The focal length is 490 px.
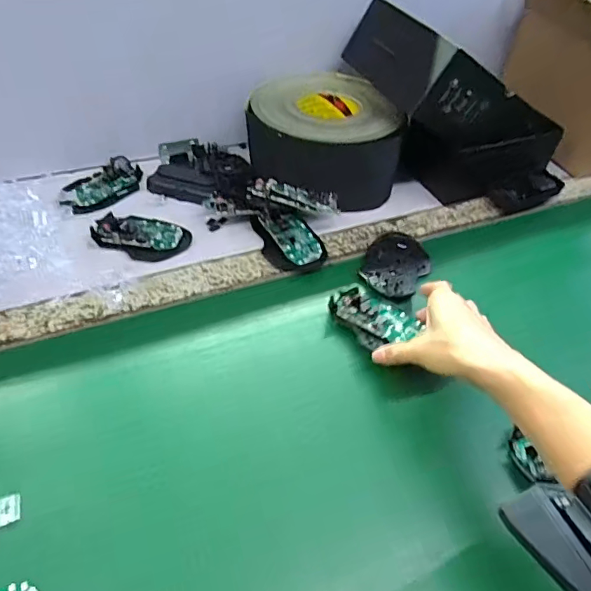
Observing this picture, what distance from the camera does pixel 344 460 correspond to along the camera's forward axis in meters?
0.458

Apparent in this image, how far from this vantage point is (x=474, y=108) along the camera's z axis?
61.4 centimetres

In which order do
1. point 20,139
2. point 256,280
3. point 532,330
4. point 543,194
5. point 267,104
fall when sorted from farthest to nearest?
point 532,330, point 20,139, point 543,194, point 267,104, point 256,280

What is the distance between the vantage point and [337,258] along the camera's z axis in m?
0.587

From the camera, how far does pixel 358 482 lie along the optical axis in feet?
1.473

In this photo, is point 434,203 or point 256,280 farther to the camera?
point 434,203

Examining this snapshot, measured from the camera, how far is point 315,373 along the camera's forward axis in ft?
1.608

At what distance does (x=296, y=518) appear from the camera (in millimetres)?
442

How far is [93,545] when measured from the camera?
38.4 cm

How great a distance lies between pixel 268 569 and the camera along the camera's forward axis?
0.421 meters

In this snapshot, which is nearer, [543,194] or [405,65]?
[405,65]

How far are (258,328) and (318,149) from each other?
0.795ft

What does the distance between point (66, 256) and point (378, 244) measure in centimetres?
36.6

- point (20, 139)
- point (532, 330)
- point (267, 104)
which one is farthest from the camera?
point (532, 330)

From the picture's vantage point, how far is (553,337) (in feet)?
3.159

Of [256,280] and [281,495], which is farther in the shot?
[256,280]

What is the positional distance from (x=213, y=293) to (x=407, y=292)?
0.217 metres

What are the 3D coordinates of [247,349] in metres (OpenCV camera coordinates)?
(-0.049, 0.055, 0.503)

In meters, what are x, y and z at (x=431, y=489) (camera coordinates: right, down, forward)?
(0.121, 0.172, 0.439)

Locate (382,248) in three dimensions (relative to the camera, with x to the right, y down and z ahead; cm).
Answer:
(10.7, -5.8, 60.6)

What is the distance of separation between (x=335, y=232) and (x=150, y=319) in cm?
25.3

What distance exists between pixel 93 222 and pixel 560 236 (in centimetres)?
80.4

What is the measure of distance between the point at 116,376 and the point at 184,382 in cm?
6.3
